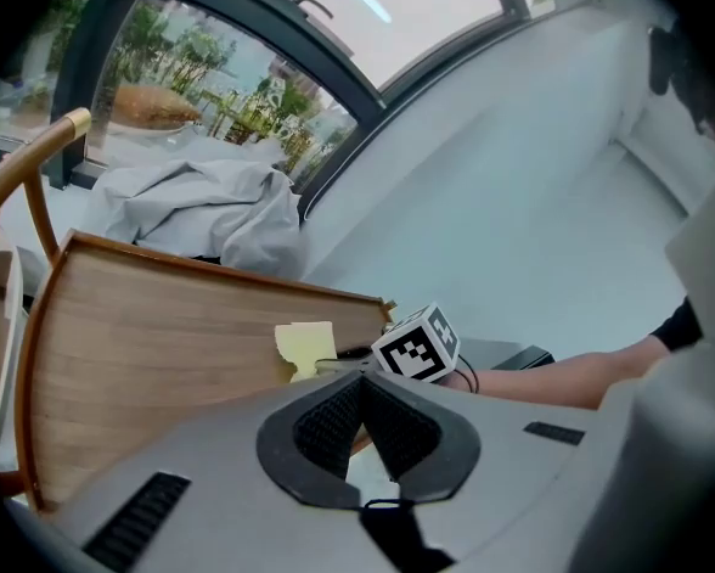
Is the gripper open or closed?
It's hard to tell from this view whether the gripper is open or closed.
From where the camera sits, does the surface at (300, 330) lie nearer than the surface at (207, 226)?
Yes
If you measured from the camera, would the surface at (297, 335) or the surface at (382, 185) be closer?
The surface at (297, 335)
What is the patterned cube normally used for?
Visual position tracking
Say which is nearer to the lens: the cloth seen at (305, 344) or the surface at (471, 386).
The surface at (471, 386)
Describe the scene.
A grey gripper with black fingers is in front of a wooden table that has a pale yellow item on it, and a person's arm reaches in from the right beside a cube with black-and-white markers. Behind the table, a crumpled grey cover lies near large dark-framed windows. Green plants are visible outside, and a plain pale wall fills the right side.
